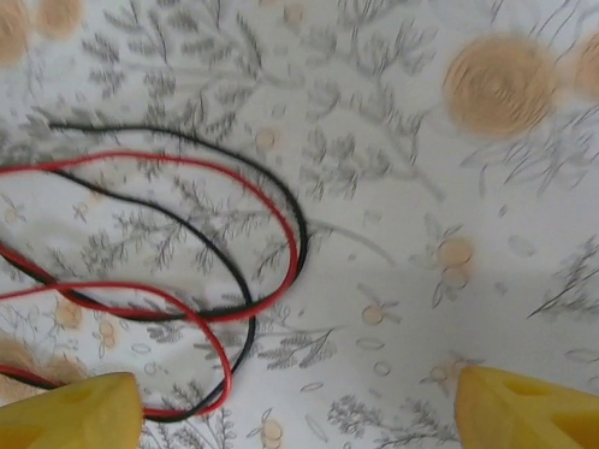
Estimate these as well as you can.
The camera is separated from the surface at (x=147, y=143) by 22.9 cm.
The distance from the camera to the surface at (x=393, y=34) comes out to 18.9 cm.
In camera coordinates, the surface at (x=485, y=362) has a depth of 18.5 cm.
From where the picture was taken, the surface at (x=12, y=365) is about 26.7 cm away.
The surface at (x=286, y=236) lies at roughly 20.7 cm from the camera.
Going straight from the surface at (x=171, y=232) to the surface at (x=286, y=236) covers 6.0 cm.
The surface at (x=171, y=232) lies at roughly 22.8 cm from the camera.
Measured in 3D, the distance from the surface at (x=236, y=317) to the surface at (x=147, y=143) is 9.5 cm.
